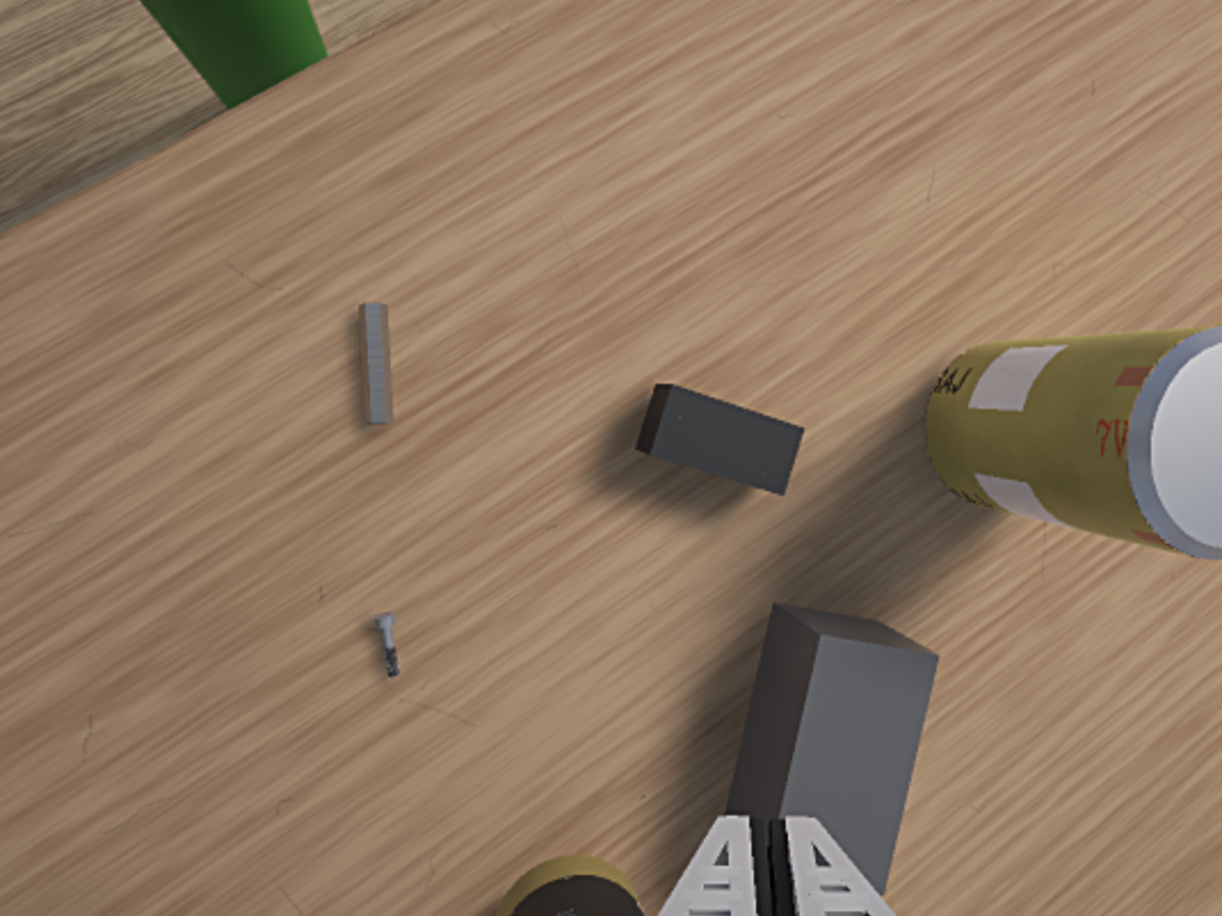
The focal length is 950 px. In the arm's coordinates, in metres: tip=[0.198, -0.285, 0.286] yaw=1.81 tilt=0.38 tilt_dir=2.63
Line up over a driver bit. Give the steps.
Driver bit: pixel (375, 364)
Where the gripper would land: (581, 573)
Error right in the image ≈ -0.068 m
Error up in the image ≈ 0.074 m
Image right, in the arm's axes = (cos(yaw), sin(yaw)) = (cos(1.81), sin(1.81)) = (-0.237, 0.972)
Image up, in the arm's axes = (-sin(yaw), cos(yaw)) = (-0.972, -0.237)
Move = error right * image right + error up * image up = -0.068 * (-0.237, 0.972) + 0.074 * (-0.972, -0.237) = (-0.056, -0.084) m
Target = tip + move = (0.198, -0.285) + (-0.056, -0.084) = (0.142, -0.369) m
Length of the move = sqrt((-0.056)^2 + (-0.084)^2) = 0.101 m
Lined up to begin with (within 0.02 m)? 0.101 >= 0.02, so no
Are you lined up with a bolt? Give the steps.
Bolt: pixel (387, 640)
Where the gripper would land: (581, 573)
Error right in the image ≈ -0.066 m
Error up in the image ≈ -0.019 m
Image right, in the arm's axes = (cos(yaw), sin(yaw)) = (cos(1.81), sin(1.81)) = (-0.237, 0.972)
Image up, in the arm's axes = (-sin(yaw), cos(yaw)) = (-0.972, -0.237)
Move = error right * image right + error up * image up = -0.066 * (-0.237, 0.972) + (-0.019) * (-0.972, -0.237) = (0.034, -0.060) m
Target = tip + move = (0.198, -0.285) + (0.034, -0.060) = (0.232, -0.345) m
Length of the move = sqrt(0.034^2 + (-0.060)^2) = 0.069 m
Lined up (within 0.02 m)? 0.069 >= 0.02, so no
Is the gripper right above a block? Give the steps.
Block: pixel (720, 437)
Where the gripper would land: (581, 573)
Error right in the image ≈ 0.043 m
Error up in the image ≈ 0.050 m
Image right, in the arm's axes = (cos(yaw), sin(yaw)) = (cos(1.81), sin(1.81)) = (-0.237, 0.972)
Image up, in the arm's axes = (-sin(yaw), cos(yaw)) = (-0.972, -0.237)
Move = error right * image right + error up * image up = 0.043 * (-0.237, 0.972) + 0.050 * (-0.972, -0.237) = (-0.059, 0.030) m
Target = tip + move = (0.198, -0.285) + (-0.059, 0.030) = (0.139, -0.255) m
Length of the move = sqrt((-0.059)^2 + 0.030^2) = 0.066 m
Lined up (within 0.02 m)? 0.066 >= 0.02, so no
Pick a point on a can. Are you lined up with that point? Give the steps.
Can: pixel (1134, 435)
Where the gripper would land: (581, 573)
Error right in the image ≈ 0.133 m
Error up in the image ≈ 0.056 m
Image right, in the arm's axes = (cos(yaw), sin(yaw)) = (cos(1.81), sin(1.81)) = (-0.237, 0.972)
Image up, in the arm's axes = (-sin(yaw), cos(yaw)) = (-0.972, -0.237)
Move = error right * image right + error up * image up = 0.133 * (-0.237, 0.972) + 0.056 * (-0.972, -0.237) = (-0.086, 0.116) m
Target = tip + move = (0.198, -0.285) + (-0.086, 0.116) = (0.112, -0.169) m
Length of the move = sqrt((-0.086)^2 + 0.116^2) = 0.144 m
Lined up (within 0.02 m)? 0.144 >= 0.02, so no
